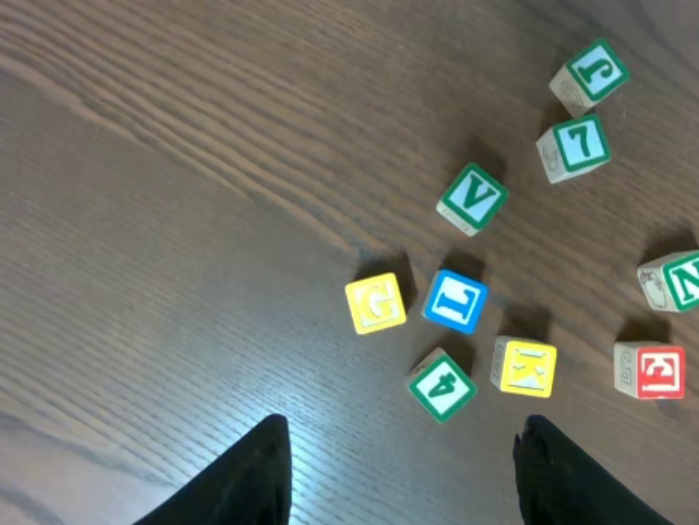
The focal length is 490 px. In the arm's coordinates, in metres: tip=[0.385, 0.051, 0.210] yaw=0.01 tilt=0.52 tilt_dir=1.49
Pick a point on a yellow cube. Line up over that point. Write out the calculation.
Yellow cube: at (375, 301)
Going straight down, the gripper lands at: (381, 344)
Error right in the picture ~ -0.005 m
Error up in the picture ~ 0.027 m
Picture right, in the arm's axes = (cos(yaw), sin(yaw)) = (cos(0.01), sin(0.01)) = (1.000, 0.010)
Picture up, in the arm's axes = (-sin(yaw), cos(yaw)) = (-0.010, 1.000)
Move = error right * picture right + error up * picture up = -0.005 * (1.000, 0.010) + 0.027 * (-0.010, 1.000) = (-0.005, 0.027) m
New position = tip + move = (0.385, 0.051) + (-0.005, 0.027) = (0.380, 0.078) m
Distance to move = sqrt((-0.005)**2 + 0.027**2) = 0.027 m
Lined up already (within 0.02 m)? 0.027 >= 0.02, so no
